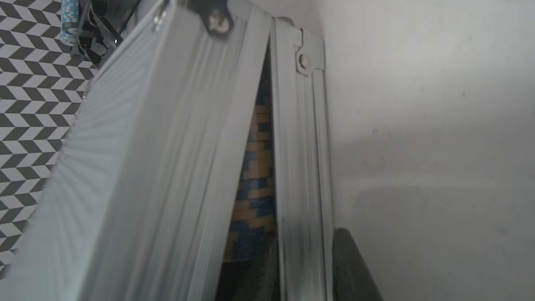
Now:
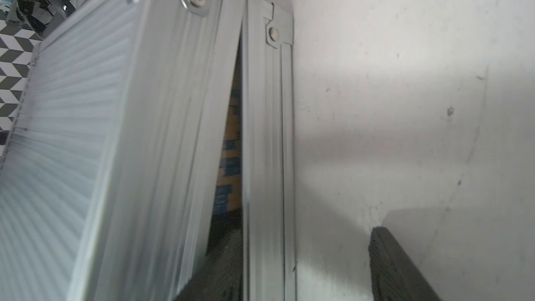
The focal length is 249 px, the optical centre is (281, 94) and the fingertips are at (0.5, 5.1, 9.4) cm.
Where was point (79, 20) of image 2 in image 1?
[122, 50]
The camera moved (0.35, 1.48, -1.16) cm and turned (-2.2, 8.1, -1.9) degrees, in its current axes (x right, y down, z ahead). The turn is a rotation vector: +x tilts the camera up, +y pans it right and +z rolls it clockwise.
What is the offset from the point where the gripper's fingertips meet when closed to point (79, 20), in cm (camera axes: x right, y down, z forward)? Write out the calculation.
Same point in image 1: (122, 50)
Lens distortion: small, but non-square pixels can throw off triangulation
Depth ≈ 13.5 cm
Right of the camera ≈ -11.0 cm
Down from the camera ≈ -3.8 cm
Offset = (right, down, depth) − fingertips = (-11.0, -3.8, 13.5) − (0.5, 5.1, 9.4) = (-11.5, -8.9, 4.1) cm
Would closing now pinch that exact spot? no
